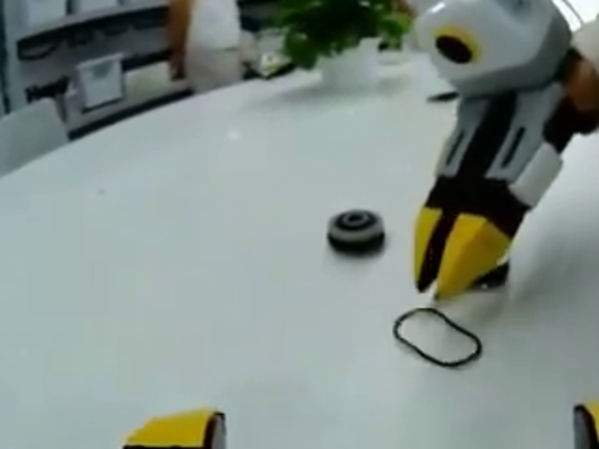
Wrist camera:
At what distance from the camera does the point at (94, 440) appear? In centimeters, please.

17.1 cm

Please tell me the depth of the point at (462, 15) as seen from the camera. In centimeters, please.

17.2 cm

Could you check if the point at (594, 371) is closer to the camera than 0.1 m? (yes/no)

no

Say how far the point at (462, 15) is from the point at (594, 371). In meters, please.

0.198 m

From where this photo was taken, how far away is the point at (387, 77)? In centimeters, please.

108.6 cm

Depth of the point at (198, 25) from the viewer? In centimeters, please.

160.4 cm

